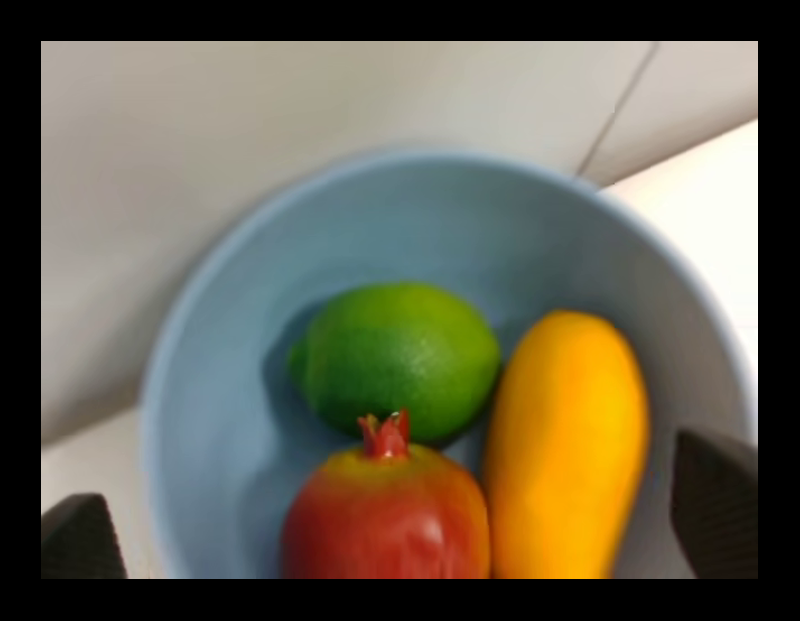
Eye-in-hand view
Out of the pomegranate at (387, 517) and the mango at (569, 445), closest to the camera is the pomegranate.
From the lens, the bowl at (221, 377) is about 25.9 cm away.
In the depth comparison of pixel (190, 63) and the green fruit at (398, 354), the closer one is pixel (190, 63).
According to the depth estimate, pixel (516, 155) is 33.8 cm from the camera.
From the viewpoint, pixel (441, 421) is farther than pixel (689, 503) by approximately 14.3 cm.
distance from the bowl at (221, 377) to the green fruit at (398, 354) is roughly 6.9 cm
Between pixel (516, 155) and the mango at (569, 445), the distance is 15.9 cm.
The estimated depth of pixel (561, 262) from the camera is 29.1 cm.
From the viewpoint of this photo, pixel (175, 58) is 18.1 cm away.
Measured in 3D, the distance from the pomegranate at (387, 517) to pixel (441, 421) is 5.9 cm.
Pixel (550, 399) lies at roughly 24.9 cm from the camera.
